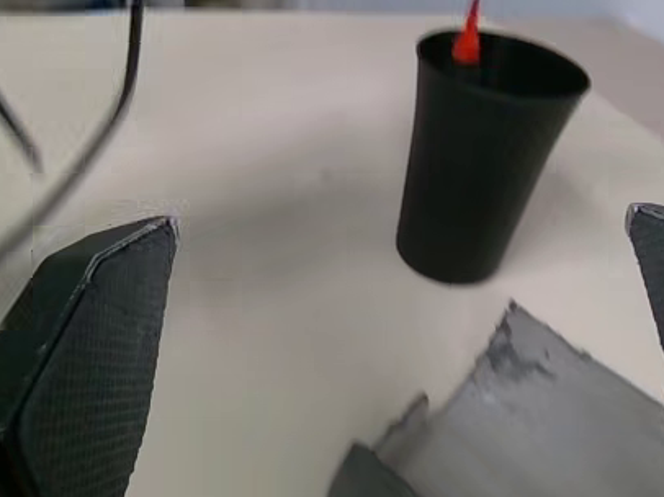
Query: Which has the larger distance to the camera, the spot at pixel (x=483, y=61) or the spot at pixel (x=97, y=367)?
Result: The spot at pixel (x=483, y=61).
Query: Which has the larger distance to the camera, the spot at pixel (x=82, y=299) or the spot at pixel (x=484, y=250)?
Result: The spot at pixel (x=484, y=250).
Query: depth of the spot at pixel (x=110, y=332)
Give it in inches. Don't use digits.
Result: Three inches.
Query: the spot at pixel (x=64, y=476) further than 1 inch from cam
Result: Yes.
